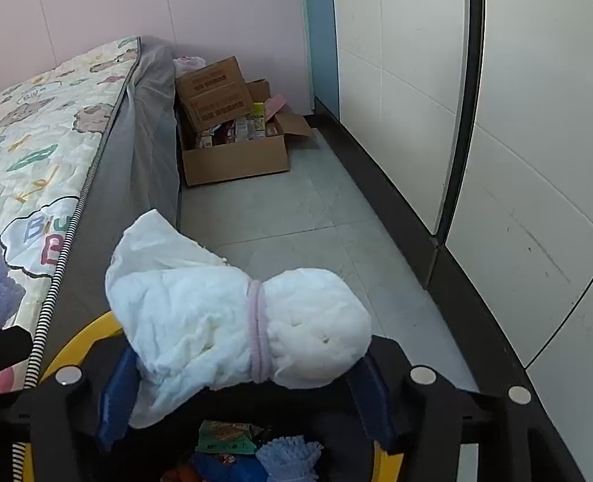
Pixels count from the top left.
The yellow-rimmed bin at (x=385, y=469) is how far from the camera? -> Somewhere near 18.4 cm.
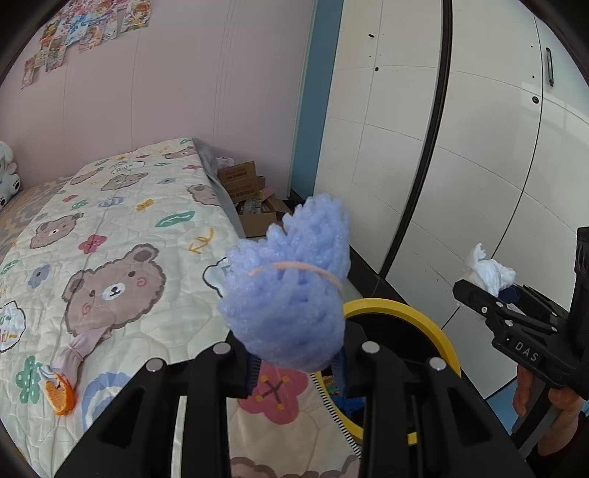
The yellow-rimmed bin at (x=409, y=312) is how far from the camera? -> Somewhere near 38.3 cm.
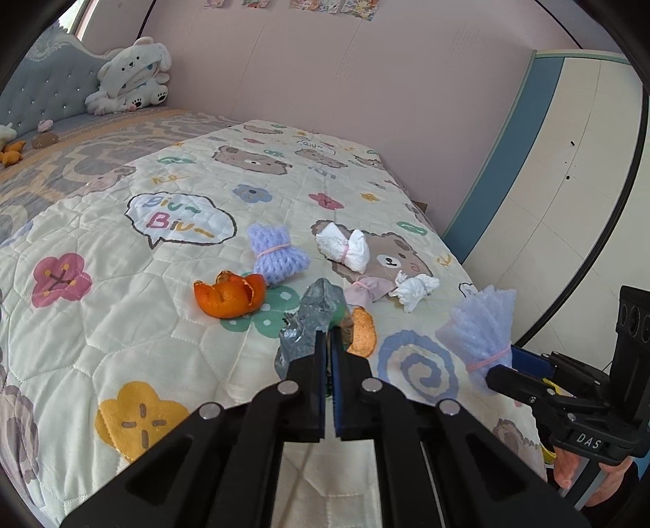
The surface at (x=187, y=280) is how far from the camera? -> Somewhere near 23.3 cm.
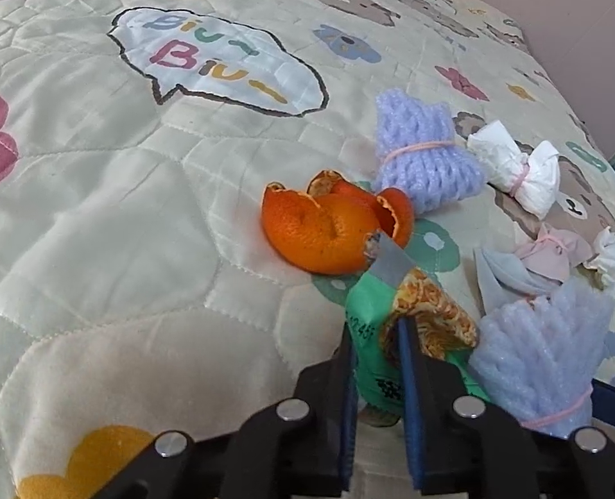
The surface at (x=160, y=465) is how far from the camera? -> Somewhere near 6.6 cm.
